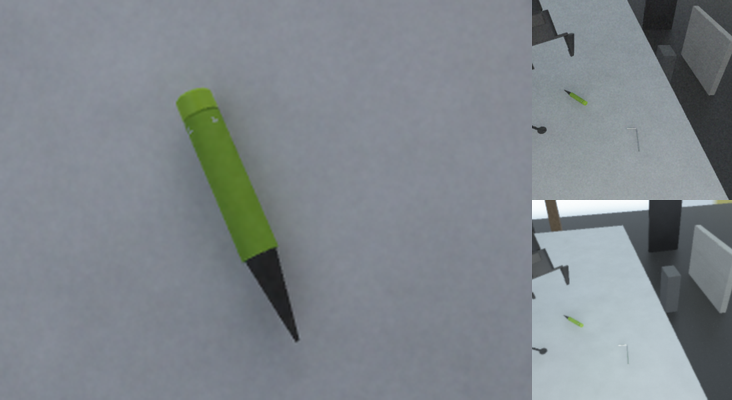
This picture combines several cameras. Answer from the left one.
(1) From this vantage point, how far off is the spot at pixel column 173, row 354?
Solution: Depth: 22.6 centimetres.
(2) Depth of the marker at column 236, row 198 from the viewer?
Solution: Somewhere near 21.0 centimetres.
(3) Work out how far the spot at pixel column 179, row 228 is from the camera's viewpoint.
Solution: It's about 22.8 centimetres away.
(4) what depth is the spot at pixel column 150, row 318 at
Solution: Close to 22.9 centimetres.
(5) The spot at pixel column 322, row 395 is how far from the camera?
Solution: About 21.3 centimetres.
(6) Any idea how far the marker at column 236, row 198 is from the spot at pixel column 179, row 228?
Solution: Close to 2.8 centimetres.
